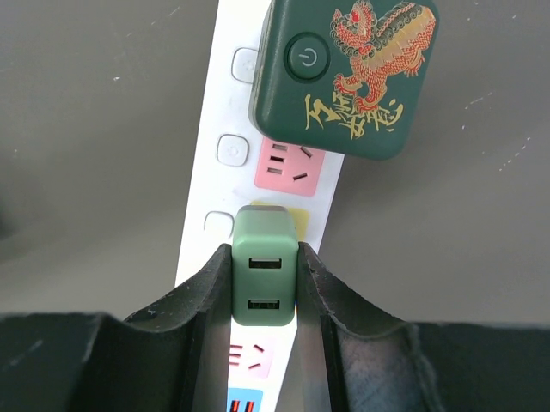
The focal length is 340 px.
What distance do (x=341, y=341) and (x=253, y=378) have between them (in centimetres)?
19.1

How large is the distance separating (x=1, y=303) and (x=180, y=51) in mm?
193

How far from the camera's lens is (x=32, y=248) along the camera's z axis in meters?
0.203

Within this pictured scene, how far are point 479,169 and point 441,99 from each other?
56 millimetres

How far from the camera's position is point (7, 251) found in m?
0.202

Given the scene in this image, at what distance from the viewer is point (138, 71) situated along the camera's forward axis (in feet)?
0.598

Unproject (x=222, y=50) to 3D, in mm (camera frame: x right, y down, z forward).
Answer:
(-25, -76, 160)

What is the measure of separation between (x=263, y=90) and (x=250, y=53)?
58 millimetres

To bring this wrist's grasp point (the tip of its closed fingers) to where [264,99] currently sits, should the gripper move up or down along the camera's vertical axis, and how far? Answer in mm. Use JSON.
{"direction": "up", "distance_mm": 56}

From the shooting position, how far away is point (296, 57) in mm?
105

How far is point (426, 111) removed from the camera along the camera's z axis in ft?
0.676

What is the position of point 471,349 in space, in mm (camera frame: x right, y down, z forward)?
(19, 14, 32)

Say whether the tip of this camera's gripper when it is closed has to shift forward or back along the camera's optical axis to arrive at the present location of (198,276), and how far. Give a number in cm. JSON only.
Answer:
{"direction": "back", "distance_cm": 4.3}

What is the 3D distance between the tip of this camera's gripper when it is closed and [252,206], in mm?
31

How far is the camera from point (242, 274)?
0.128 m

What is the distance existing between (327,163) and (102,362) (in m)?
0.157

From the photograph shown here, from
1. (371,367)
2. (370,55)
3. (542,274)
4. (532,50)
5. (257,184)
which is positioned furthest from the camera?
(542,274)

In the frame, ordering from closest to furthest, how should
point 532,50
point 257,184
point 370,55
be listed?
point 370,55 < point 257,184 < point 532,50

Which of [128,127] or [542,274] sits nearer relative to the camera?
[128,127]

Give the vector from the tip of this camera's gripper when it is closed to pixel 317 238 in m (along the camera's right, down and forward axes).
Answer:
(0.028, -0.003, 0.043)

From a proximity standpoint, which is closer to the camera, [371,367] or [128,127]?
[371,367]

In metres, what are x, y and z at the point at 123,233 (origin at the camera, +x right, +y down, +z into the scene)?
(-0.094, 0.015, 0.207)

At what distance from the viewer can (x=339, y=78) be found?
0.109 metres

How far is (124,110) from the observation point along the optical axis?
0.187 meters

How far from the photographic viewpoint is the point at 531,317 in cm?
26.4

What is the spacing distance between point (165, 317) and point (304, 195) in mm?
119

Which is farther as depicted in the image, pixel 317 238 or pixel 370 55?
pixel 317 238
